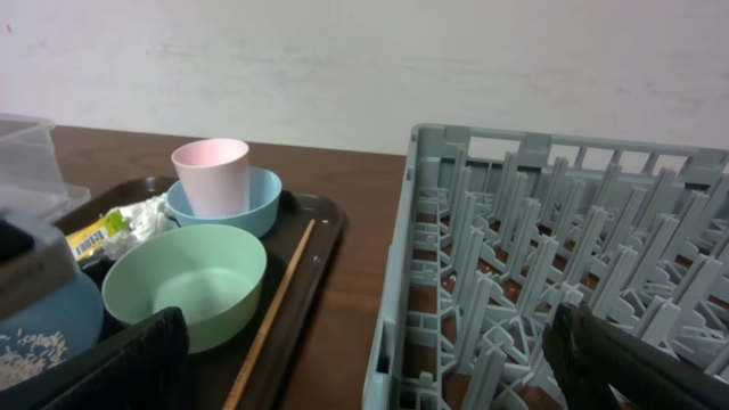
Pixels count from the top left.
Looking at this photo, what's the depth of the spot at 453,357?

10.4 inches

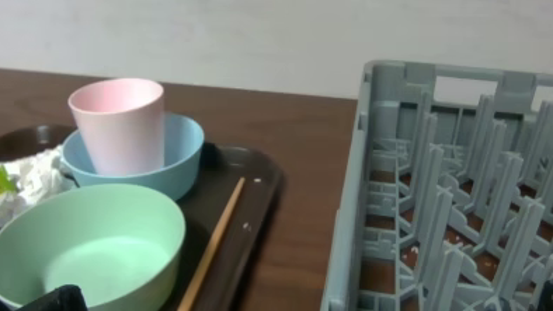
Looking at this photo, what's the depth of the spot at 7,273?

11.4 inches

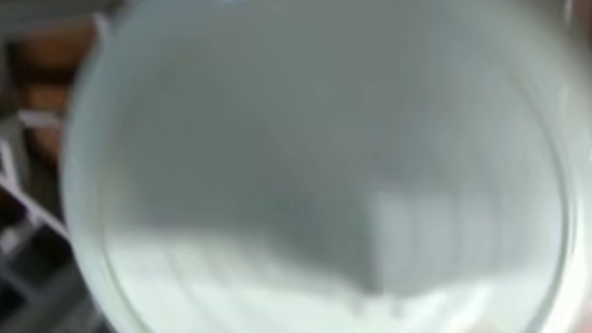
Looking at this photo, what's the depth of the spot at 401,59?

4.4 inches

